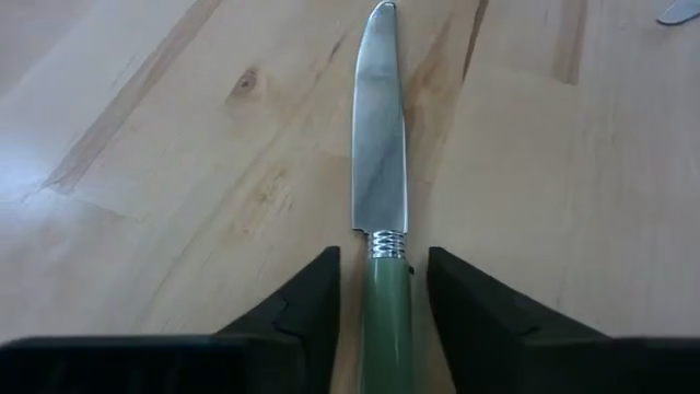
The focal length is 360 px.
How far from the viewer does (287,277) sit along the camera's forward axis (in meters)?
0.111

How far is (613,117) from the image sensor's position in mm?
133

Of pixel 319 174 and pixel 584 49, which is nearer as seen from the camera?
pixel 319 174

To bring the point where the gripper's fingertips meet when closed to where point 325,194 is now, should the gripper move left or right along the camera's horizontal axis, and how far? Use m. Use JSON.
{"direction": "left", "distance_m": 0.020}

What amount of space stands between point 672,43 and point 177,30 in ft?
0.700

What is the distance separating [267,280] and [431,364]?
0.178ft

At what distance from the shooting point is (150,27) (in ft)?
0.519

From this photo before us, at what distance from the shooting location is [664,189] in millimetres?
121

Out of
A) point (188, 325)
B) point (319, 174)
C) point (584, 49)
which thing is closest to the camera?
point (188, 325)

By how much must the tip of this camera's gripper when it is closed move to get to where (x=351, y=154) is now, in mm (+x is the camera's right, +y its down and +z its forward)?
(-11, -36, 19)

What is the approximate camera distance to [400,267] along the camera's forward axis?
101 mm

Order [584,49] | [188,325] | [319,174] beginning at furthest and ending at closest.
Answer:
[584,49] > [319,174] > [188,325]

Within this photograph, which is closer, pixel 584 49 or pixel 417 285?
pixel 417 285

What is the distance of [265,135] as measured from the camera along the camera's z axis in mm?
133

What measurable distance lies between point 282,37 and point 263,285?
0.350 feet

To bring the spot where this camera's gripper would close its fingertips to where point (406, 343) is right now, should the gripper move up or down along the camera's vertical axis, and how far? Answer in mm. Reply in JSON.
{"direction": "down", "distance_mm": 19}

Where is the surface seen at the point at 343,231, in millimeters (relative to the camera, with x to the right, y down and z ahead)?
(-3, 10, 117)

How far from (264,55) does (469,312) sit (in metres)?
0.130

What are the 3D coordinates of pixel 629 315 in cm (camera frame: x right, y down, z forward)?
(8.2, 3.4, 10.4)

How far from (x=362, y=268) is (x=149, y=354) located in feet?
0.266

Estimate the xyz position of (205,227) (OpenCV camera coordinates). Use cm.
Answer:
(-5.0, 0.9, 11.9)

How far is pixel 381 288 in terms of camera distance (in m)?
0.098

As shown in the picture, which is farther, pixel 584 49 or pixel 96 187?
pixel 584 49

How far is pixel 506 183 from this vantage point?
12.3 centimetres

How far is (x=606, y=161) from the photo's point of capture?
0.126 meters

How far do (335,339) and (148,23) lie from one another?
16.2cm

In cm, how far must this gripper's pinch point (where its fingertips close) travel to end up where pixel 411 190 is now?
2.8
